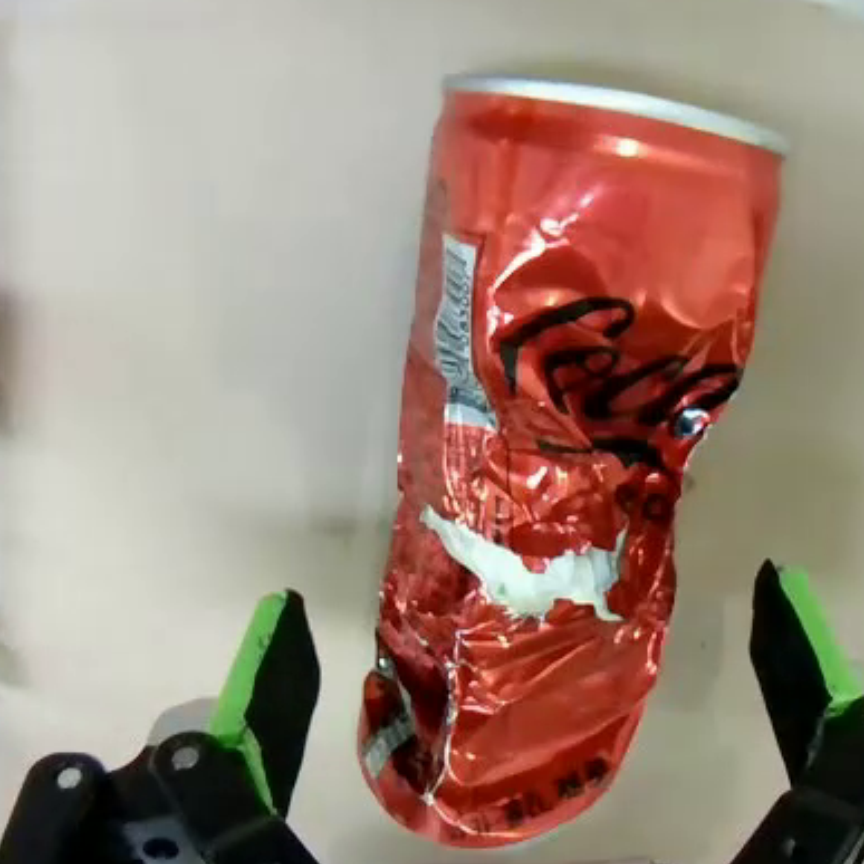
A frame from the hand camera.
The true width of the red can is 42 mm.
